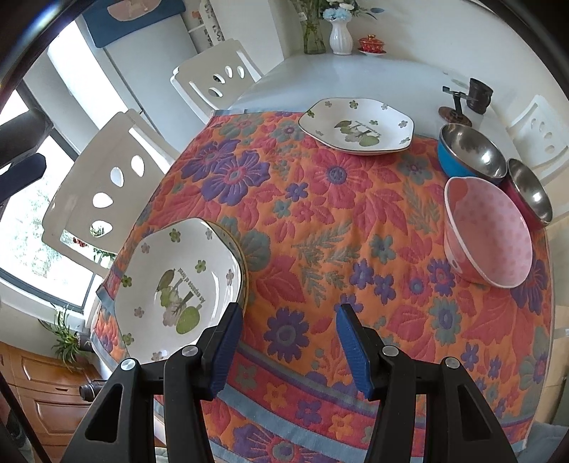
- Tell me: point 254,373 or point 169,252, which is nearer the camera? Reply in plain English.
- Of point 254,373 and point 169,252, the shallower in depth is point 254,373.
- Distance of point 159,240 from the lens? Reply in plain English.
- From the lens, point 159,240 is about 258 millimetres away.
- Work out how far point 434,407 is from the camera's viewpoint. Reply in plain English.
- The depth of point 434,407 is 48 millimetres.
- What is the depth value of point 212,252? Reply in plain English.
- Point 212,252 sits 239 millimetres from the camera.
